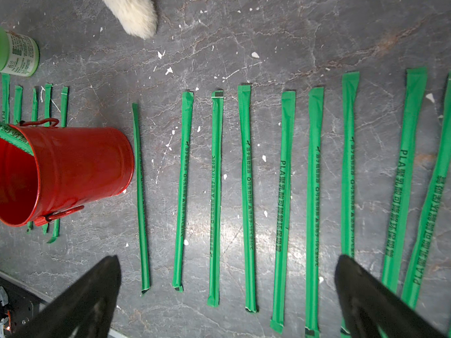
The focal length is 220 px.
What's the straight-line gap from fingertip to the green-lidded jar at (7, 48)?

44.2 cm in a straight line.

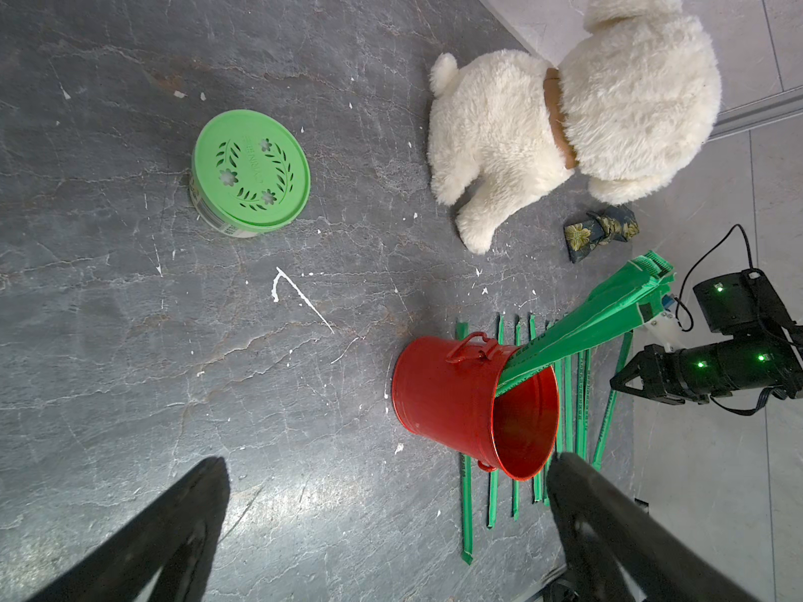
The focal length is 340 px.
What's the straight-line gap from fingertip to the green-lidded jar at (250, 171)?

17.8 cm in a straight line.

